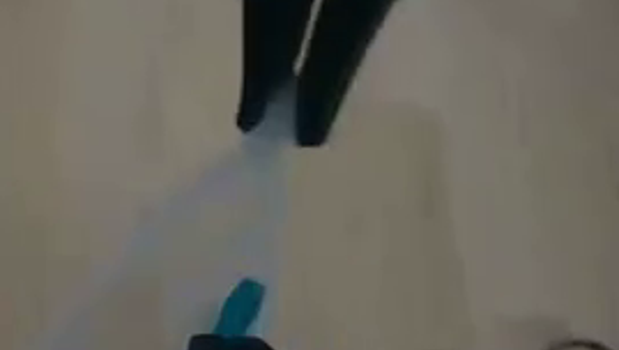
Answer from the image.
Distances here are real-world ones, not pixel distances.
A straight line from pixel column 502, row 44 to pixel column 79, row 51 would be 20.6cm long.
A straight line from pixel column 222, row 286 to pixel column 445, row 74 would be 15.6cm long.
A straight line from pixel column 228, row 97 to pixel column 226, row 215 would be 5.9cm long.
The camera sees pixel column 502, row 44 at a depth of 39.5cm.
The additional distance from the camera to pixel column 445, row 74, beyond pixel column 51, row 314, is 10.6cm.
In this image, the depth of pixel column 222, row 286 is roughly 29.5cm.
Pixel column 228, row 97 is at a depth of 33.9cm.
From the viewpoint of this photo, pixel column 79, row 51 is 33.2cm away.
